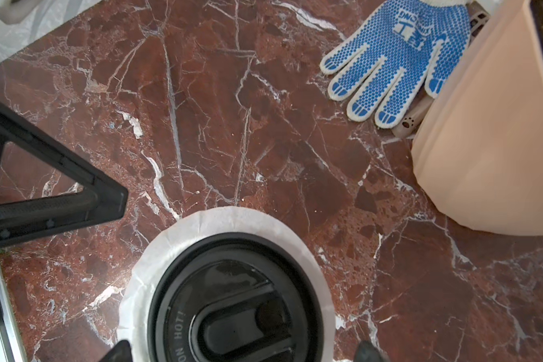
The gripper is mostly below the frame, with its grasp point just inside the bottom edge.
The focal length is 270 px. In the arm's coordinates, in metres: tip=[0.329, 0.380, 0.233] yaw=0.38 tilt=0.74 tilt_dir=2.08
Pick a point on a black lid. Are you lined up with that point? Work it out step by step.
Black lid: at (235, 323)
Spot straight below the gripper: (250, 333)
Gap right in the image: about -0.007 m
Gap up in the image: about 0.004 m
Image right, in the arm's axes = (cos(yaw), sin(yaw)) = (cos(0.38), sin(0.38)) = (0.929, 0.371)
Image up, in the arm's axes = (-sin(yaw), cos(yaw)) = (-0.371, 0.929)
Move = gap right * image right + gap up * image up = -0.007 * (0.929, 0.371) + 0.004 * (-0.371, 0.929) = (-0.008, 0.001) m
Goal = tip + move = (0.329, 0.380) + (-0.008, 0.001) = (0.321, 0.381) m
Length of the move = sqrt((-0.008)^2 + 0.001^2) = 0.008 m
Lined up (within 0.02 m)? 0.008 < 0.02, so yes
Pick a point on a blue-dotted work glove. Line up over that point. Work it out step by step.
Blue-dotted work glove: at (409, 42)
Spot straight below the gripper: (250, 333)
Gap right in the image: about 0.191 m
Gap up in the image: about 0.298 m
Image right, in the arm's axes = (cos(yaw), sin(yaw)) = (cos(0.38), sin(0.38)) = (0.929, 0.371)
Image up, in the arm's axes = (-sin(yaw), cos(yaw)) = (-0.371, 0.929)
Move = gap right * image right + gap up * image up = 0.191 * (0.929, 0.371) + 0.298 * (-0.371, 0.929) = (0.067, 0.348) m
Goal = tip + move = (0.329, 0.380) + (0.067, 0.348) = (0.396, 0.728) m
Length of the move = sqrt(0.067^2 + 0.348^2) = 0.354 m
Lined up to begin with (within 0.02 m)? 0.354 >= 0.02, so no
